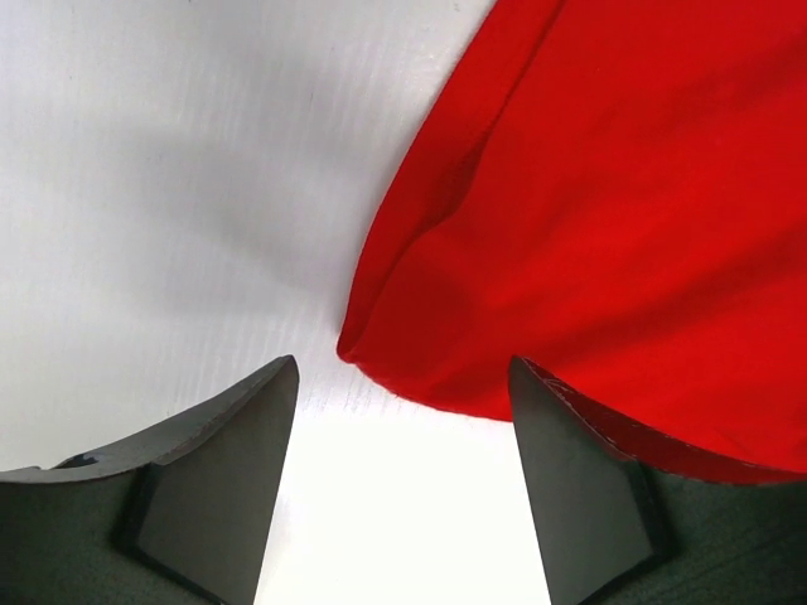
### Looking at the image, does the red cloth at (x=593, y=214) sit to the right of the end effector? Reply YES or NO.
YES.

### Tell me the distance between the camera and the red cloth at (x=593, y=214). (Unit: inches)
6.4

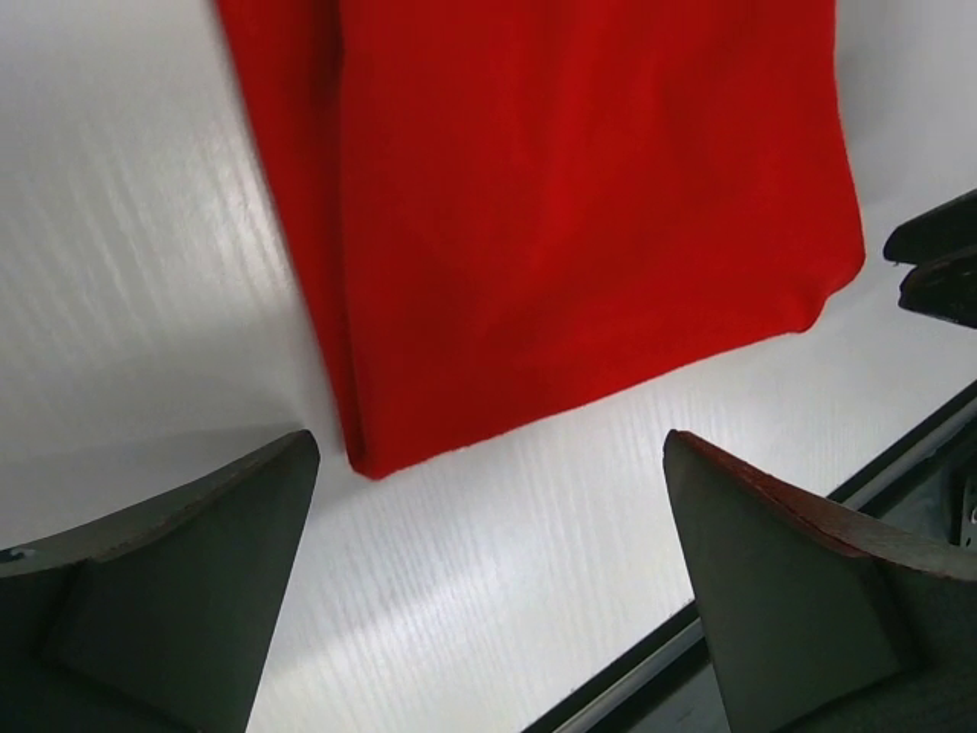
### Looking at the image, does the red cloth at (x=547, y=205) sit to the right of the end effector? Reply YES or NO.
YES.

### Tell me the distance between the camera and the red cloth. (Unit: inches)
5.8

